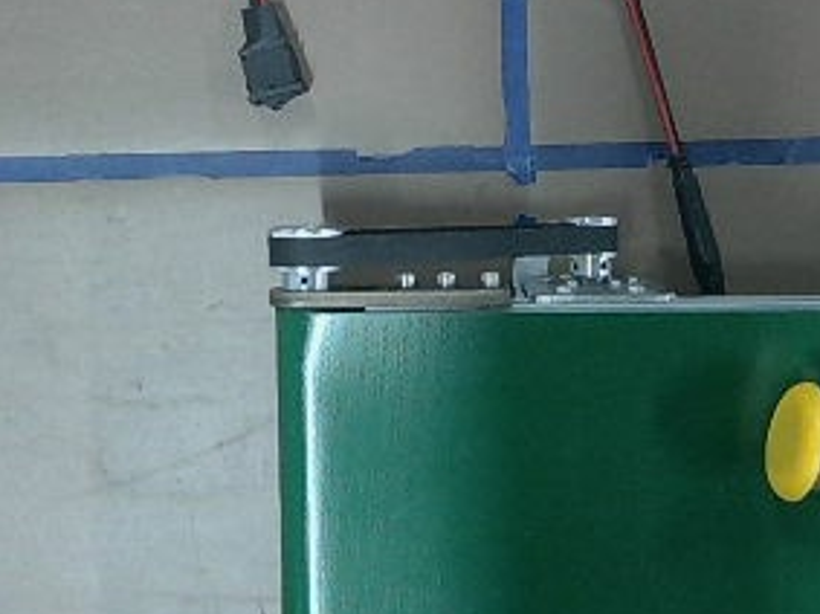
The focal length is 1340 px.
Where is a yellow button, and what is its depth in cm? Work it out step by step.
Location: (804, 441)
Opposite edges: (801, 383), (801, 499)
Size in the image = 499 − 383 = 116 px
Actual size ≈ 3.7 cm
Distance = focal length × actual size / size in the image = 1340 × 3.7 / 116 = 42.7 cm
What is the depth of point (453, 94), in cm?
51.5
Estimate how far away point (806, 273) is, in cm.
51.9
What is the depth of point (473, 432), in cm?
44.8
